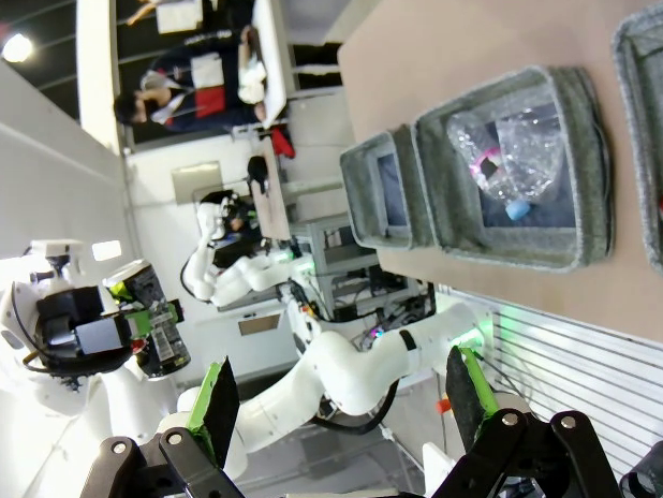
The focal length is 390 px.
Query: What's the camera depth reading for the spot at 453,72?
1) 108.7 cm
2) 15.9 cm
3) 57.2 cm
4) 30.1 cm
Result: 3)
Query: Calculate the distance from the spot at 321,282 to the spot at 651,297.
1) 195.7 cm
2) 112.6 cm
Result: 1)
Query: Find the real distance, not the image one, between the spot at 539,29 and the spot at 614,436.
1) 18.0 cm
2) 66.6 cm
3) 27.8 cm
4) 43.1 cm
Result: 2)
Query: From where the camera stands, is the spot at 651,297 or the spot at 288,169 closer?
1) the spot at 651,297
2) the spot at 288,169
Result: 1)
